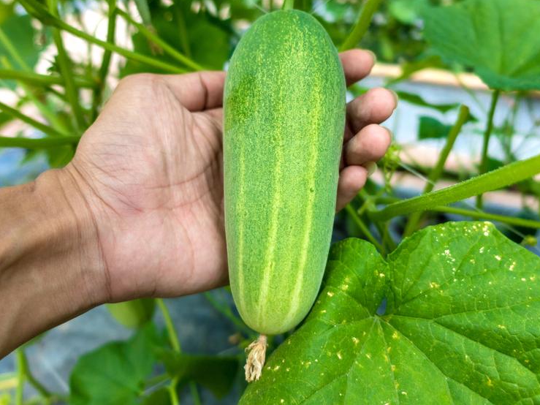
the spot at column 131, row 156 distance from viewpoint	16 inches
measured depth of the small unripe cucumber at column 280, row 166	14 inches
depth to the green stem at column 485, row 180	13 inches
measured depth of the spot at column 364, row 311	14 inches
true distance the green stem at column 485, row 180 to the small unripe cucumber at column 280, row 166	4 inches
